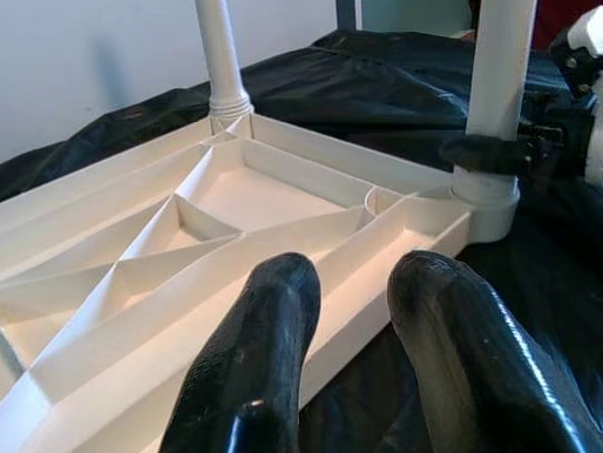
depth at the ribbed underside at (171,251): 32.0cm.
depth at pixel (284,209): 39.4cm.
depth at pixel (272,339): 6.9cm.
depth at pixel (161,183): 45.4cm.
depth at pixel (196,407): 6.1cm.
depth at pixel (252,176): 45.0cm.
